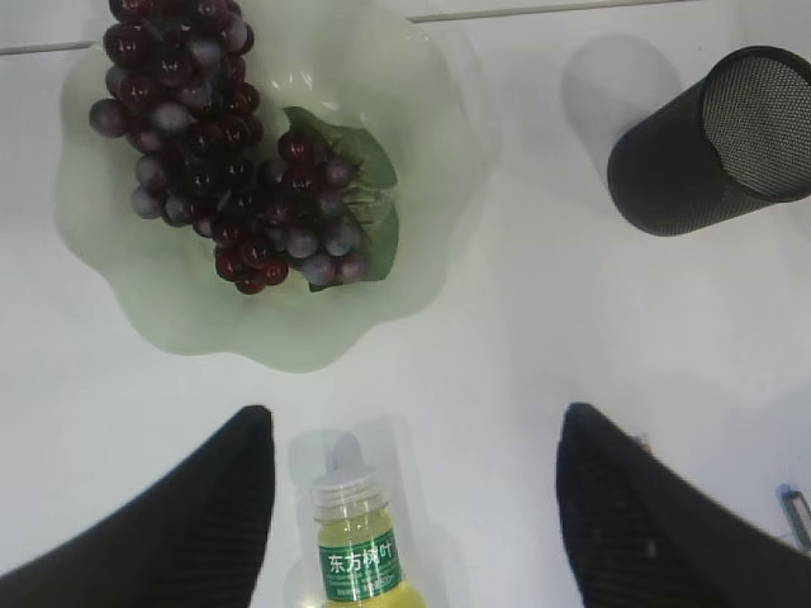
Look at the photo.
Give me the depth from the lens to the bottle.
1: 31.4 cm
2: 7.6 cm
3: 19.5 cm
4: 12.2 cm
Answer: 1
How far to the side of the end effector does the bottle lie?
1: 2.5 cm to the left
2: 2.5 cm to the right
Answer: 1
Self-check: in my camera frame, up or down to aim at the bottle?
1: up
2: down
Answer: 2
